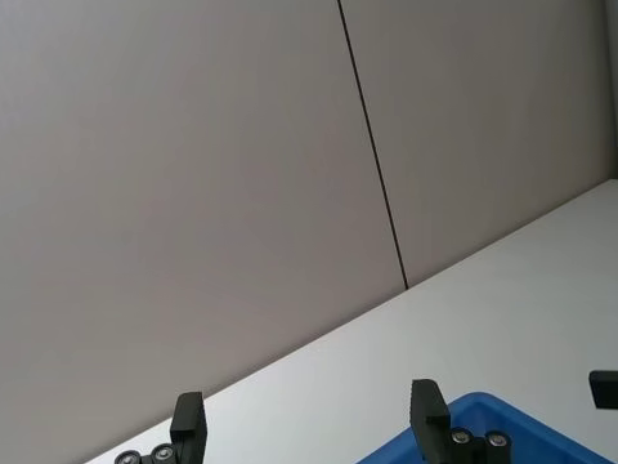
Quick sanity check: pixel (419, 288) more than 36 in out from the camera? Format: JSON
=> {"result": false}
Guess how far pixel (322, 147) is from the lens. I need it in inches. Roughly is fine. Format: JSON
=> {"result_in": 23}
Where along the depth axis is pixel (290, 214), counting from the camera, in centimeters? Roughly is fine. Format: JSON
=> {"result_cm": 57}
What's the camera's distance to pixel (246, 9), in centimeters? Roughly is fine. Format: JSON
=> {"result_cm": 51}
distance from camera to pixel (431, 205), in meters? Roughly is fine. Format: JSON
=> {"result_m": 0.67}
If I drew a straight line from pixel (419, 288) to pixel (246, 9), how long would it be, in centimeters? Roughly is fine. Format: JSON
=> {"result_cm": 39}
